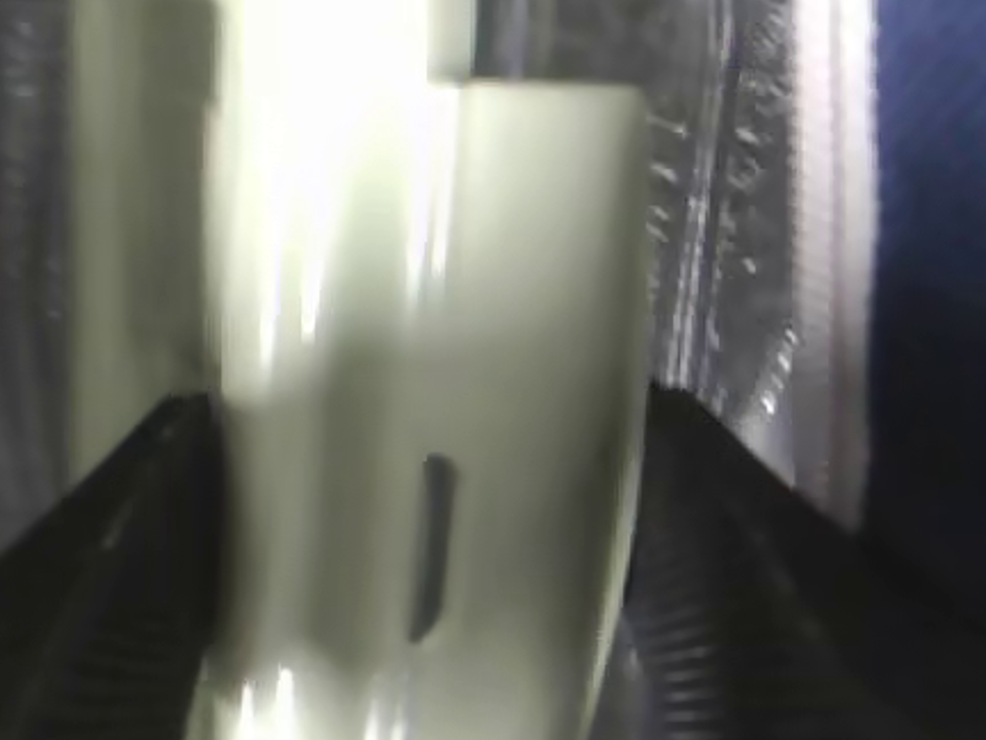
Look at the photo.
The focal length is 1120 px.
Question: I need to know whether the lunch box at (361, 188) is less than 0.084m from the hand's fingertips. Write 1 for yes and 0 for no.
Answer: 1

